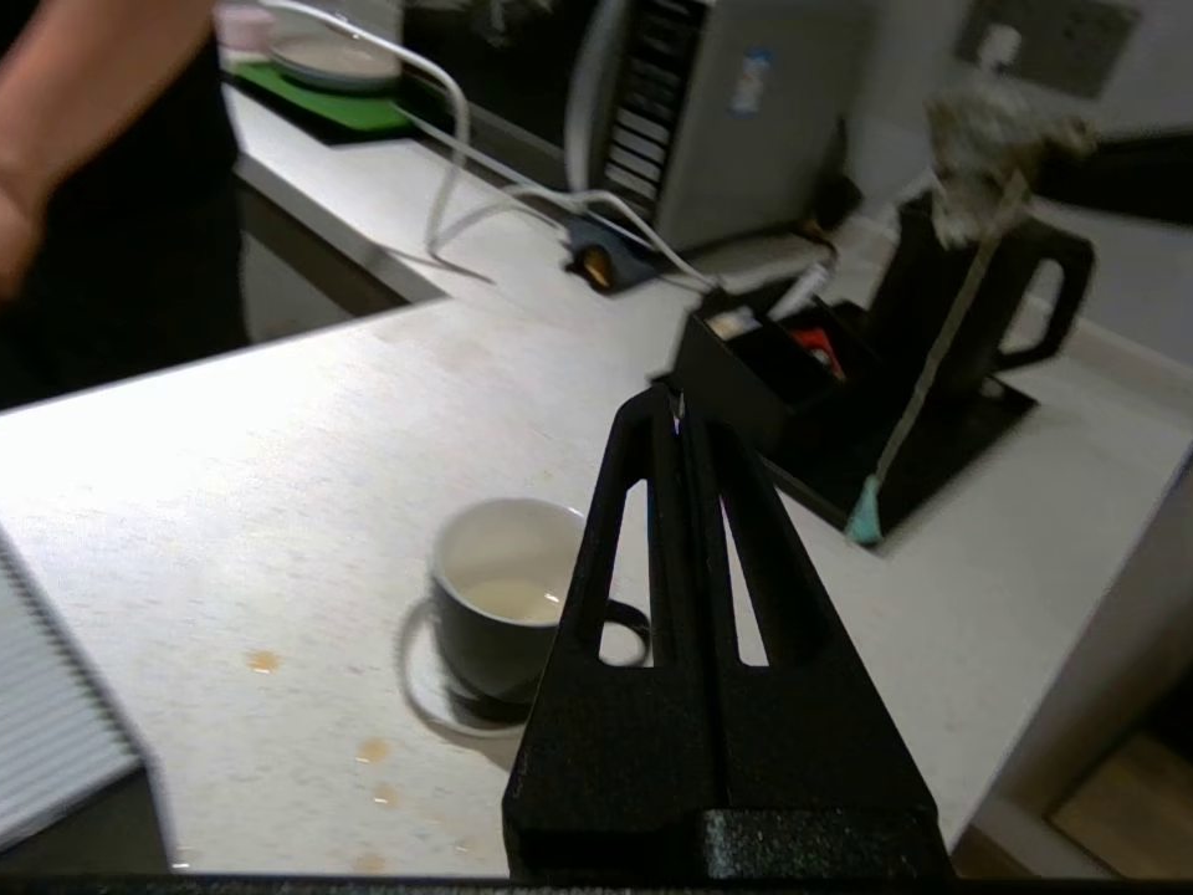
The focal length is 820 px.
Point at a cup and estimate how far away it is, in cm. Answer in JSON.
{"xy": [507, 548], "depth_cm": 43.4}
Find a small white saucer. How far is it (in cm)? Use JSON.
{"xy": [430, 688], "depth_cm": 43.5}
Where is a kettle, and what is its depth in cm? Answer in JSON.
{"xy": [927, 271], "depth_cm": 70.7}
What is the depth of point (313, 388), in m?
0.62
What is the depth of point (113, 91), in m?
0.59
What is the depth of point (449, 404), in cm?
64.1
